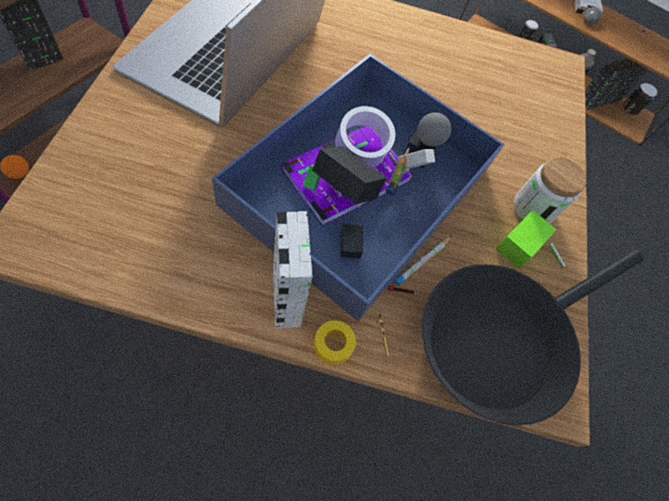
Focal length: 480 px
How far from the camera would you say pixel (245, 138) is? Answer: 85.0 centimeters
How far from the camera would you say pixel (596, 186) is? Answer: 175.3 centimeters
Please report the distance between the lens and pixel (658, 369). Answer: 144.4 centimeters
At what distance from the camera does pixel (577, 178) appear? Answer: 77.2 centimeters
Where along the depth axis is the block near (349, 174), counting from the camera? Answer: 71.5 centimeters
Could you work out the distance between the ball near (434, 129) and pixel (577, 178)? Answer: 24.4 centimeters
